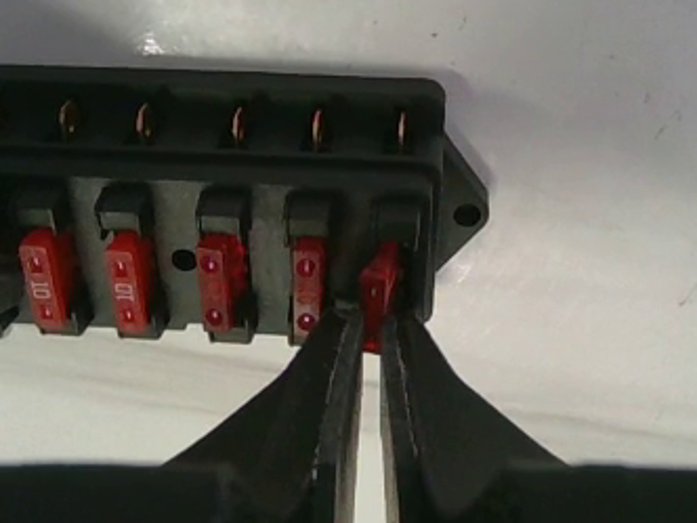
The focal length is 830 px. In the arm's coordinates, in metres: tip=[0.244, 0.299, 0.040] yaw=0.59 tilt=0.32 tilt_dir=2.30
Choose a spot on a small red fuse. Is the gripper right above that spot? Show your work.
Small red fuse: at (383, 272)
Where the gripper would land: (367, 226)
Offset right in the image ≈ 0.006 m
Offset up in the image ≈ 0.014 m (measured parallel to the ground, though from here the point appears below the landing spot)
Image right, in the arm's axes = (cos(yaw), sin(yaw)) = (cos(0.59), sin(0.59)) = (0.831, 0.556)
Image up, in the arm's axes = (-sin(yaw), cos(yaw)) = (-0.556, 0.831)
Move = offset right × image right + offset up × image up = 0.006 × (0.831, 0.556) + 0.014 × (-0.556, 0.831) = (-0.003, 0.015) m
Target = tip + move = (0.244, 0.299) + (-0.003, 0.015) = (0.241, 0.314) m
Distance to move = √((-0.003)² + 0.015²) = 0.015 m
Lined up (within 0.02 m)? 0.015 < 0.02, so yes
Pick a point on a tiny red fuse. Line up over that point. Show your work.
Tiny red fuse: at (131, 253)
Where the gripper would land: (367, 226)
Offset right in the image ≈ -0.037 m
Offset up in the image ≈ 0.016 m (measured parallel to the ground, though from here the point appears below the landing spot)
Image right, in the arm's axes = (cos(yaw), sin(yaw)) = (cos(0.59), sin(0.59)) = (0.831, 0.556)
Image up, in the arm's axes = (-sin(yaw), cos(yaw)) = (-0.556, 0.831)
Move = offset right × image right + offset up × image up = -0.037 × (0.831, 0.556) + 0.016 × (-0.556, 0.831) = (-0.040, -0.007) m
Target = tip + move = (0.244, 0.299) + (-0.040, -0.007) = (0.204, 0.292) m
Distance to move = √((-0.040)² + (-0.007)²) = 0.041 m
Lined up before the move (within 0.02 m)? 0.041 ≥ 0.02, so no
